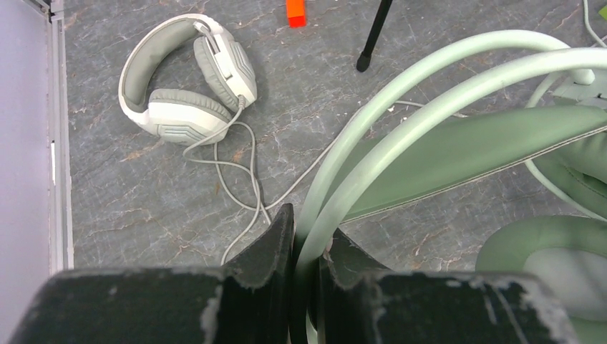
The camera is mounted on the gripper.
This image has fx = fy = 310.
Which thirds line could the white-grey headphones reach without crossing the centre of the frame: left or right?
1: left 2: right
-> 1
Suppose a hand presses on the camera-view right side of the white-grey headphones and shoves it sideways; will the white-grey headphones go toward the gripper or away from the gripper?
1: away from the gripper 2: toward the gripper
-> 1
